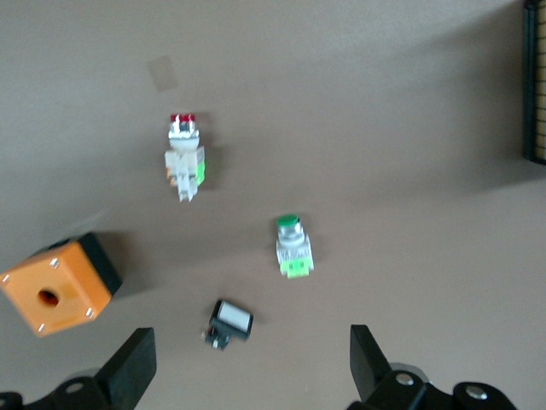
Does the orange box @ (55, 286) have to move left or right to be centred horizontally in the picture?
Right
What horizontal direction, left or right, takes the orange box @ (55, 286) to the small black switch in this picture?
Right
